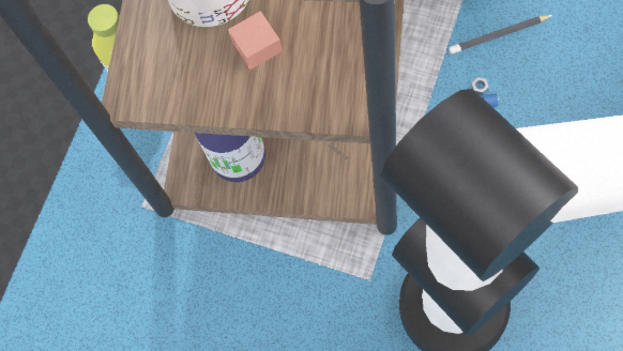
- which is deeper the block seen at (x=255, y=40) or the spot at pixel (x=336, y=194)
Options: the spot at pixel (x=336, y=194) | the block seen at (x=255, y=40)
- the spot at pixel (x=336, y=194)
- Camera distance of the pencil seen at (x=497, y=34)?
Options: 1556 mm | 1009 mm
- 1009 mm
- I'm checking: the spot at pixel (x=395, y=215) further than 500 mm from the camera?
Options: Yes | No
- Yes
- Kindly provide the distance between the block seen at (x=255, y=40) and the pencil seen at (x=497, y=34).
Options: 249 mm | 363 mm
- 363 mm
- Is the spot at pixel (x=276, y=215) less than 400 mm from the camera?
Options: Yes | No
- No
- Has the spot at pixel (x=415, y=317) got more than 420 mm of space between it and the camera?
Options: Yes | No
- Yes
- The spot at pixel (x=193, y=146) from the spot at pixel (x=336, y=194), distance?
Options: 312 mm | 164 mm
- 164 mm
- In this picture, how far from the camera is the spot at pixel (x=193, y=146)?
Options: 110 mm | 984 mm | 228 mm | 474 mm
- 984 mm
